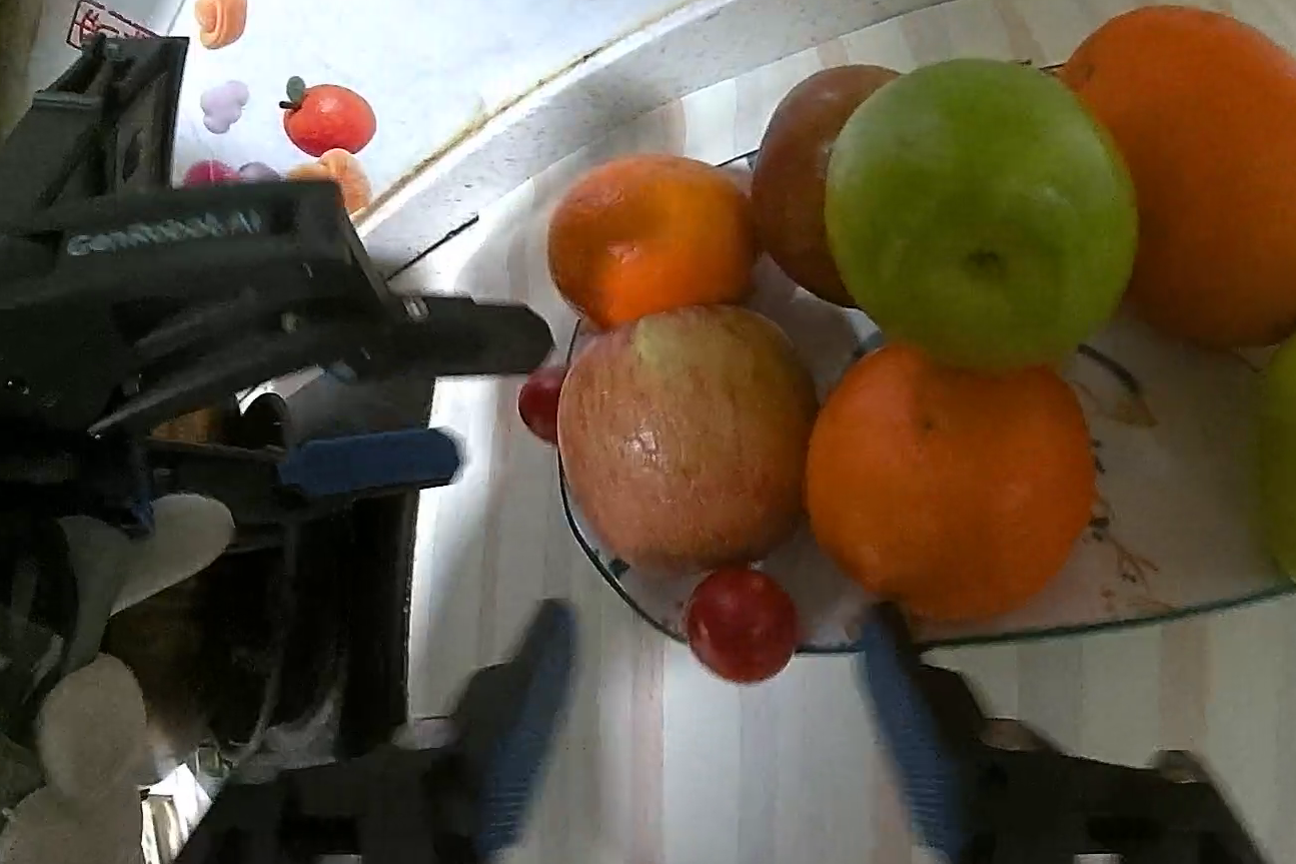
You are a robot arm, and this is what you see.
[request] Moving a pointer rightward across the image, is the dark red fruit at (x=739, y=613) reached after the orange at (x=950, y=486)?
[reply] no
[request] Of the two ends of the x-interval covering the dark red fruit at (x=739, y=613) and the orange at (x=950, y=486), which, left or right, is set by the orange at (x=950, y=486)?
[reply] right
